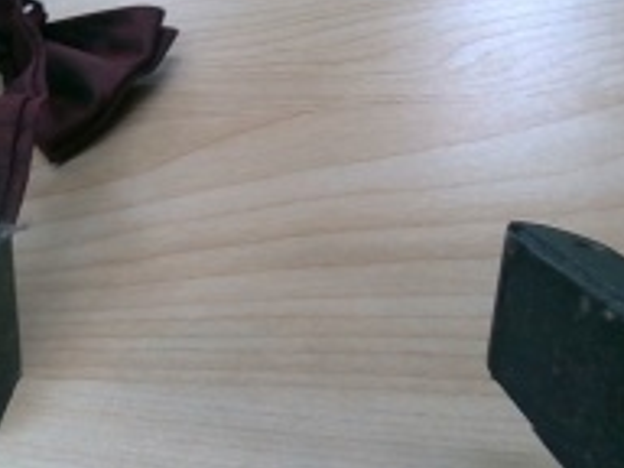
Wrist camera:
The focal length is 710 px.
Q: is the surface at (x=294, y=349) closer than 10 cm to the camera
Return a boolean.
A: False
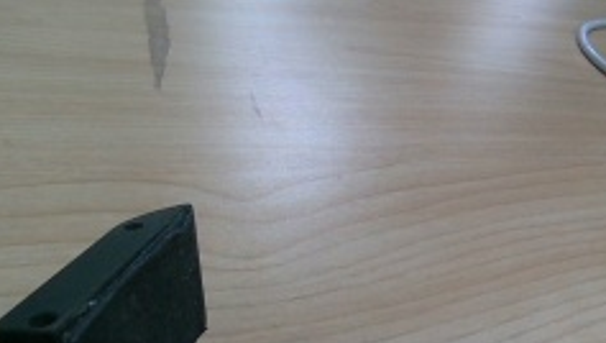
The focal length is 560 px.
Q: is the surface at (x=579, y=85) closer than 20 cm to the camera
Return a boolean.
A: False
